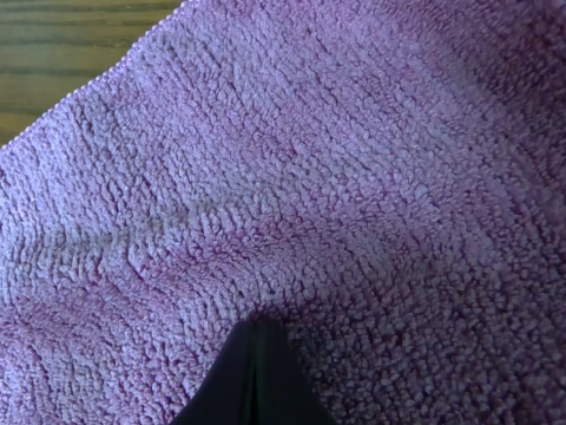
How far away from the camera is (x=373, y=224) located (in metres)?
0.09

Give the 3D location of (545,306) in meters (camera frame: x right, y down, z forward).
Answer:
(0.054, 0.019, 0.082)

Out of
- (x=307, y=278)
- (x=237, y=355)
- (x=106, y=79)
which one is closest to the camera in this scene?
(x=237, y=355)

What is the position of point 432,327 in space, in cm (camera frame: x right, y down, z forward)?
(3.2, 2.5, 8.6)

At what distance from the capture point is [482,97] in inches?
3.60

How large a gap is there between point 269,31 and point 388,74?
0.115 ft

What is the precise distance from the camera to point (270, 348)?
0.249 feet

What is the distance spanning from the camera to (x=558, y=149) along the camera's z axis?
0.284 feet

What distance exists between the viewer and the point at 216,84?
106 mm

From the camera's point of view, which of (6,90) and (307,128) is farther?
(6,90)

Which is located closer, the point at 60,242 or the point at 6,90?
the point at 60,242

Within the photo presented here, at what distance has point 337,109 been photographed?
0.322ft

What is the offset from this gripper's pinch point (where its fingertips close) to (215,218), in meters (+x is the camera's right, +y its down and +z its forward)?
(-0.011, -0.033, 0.005)

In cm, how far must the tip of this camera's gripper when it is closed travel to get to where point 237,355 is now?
2.4

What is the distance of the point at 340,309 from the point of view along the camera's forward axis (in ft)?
0.29

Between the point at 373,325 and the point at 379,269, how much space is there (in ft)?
0.04

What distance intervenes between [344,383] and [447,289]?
3.1 cm

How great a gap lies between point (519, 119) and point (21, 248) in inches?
5.39

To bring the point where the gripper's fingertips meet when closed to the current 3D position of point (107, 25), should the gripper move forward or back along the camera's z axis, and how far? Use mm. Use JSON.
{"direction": "forward", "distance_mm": 31}

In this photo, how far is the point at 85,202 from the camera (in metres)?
0.11

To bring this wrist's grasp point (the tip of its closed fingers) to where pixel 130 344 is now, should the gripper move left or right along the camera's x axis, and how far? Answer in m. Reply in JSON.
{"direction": "left", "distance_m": 0.033}

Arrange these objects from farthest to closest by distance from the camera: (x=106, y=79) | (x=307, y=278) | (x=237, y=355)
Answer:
(x=106, y=79), (x=307, y=278), (x=237, y=355)

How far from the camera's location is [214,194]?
10.1cm

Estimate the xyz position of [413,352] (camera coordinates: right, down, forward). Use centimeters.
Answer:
(2.8, 3.0, 8.6)

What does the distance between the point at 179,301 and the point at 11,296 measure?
0.179 feet

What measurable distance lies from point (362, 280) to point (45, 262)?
0.09 metres
